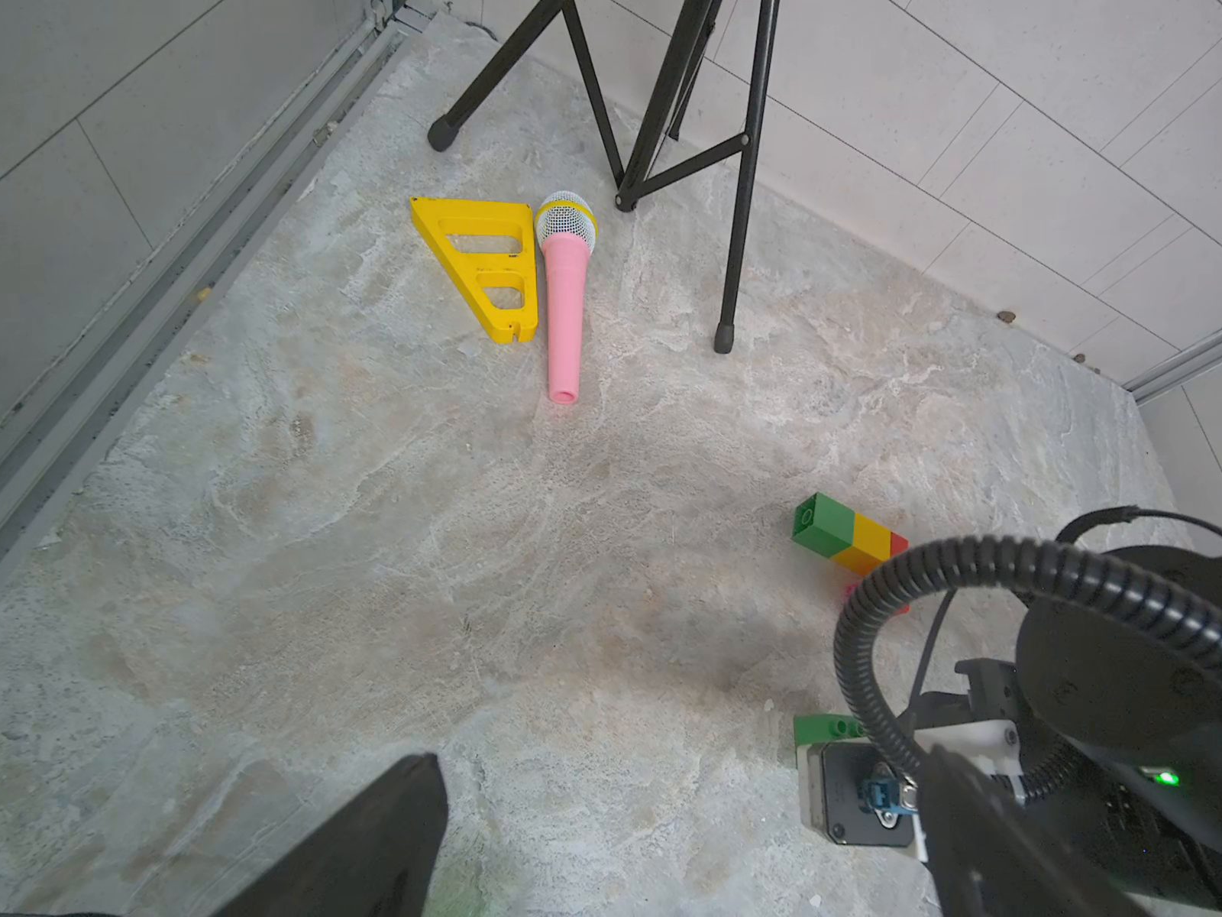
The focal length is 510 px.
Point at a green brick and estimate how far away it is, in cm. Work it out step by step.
Location: (823, 520)
Edge pixels: (795, 510), (852, 540)
Apparent span = sqrt((852 - 795)^2 + (540 - 510)^2) = 64 px
Actual span: about 5.0 cm
Depth = focal length * actual span / apparent span = 510 * 5.0 / 64 = 39.8 cm
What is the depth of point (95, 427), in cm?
27.4
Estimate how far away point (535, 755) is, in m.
0.286
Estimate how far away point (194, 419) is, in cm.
28.7
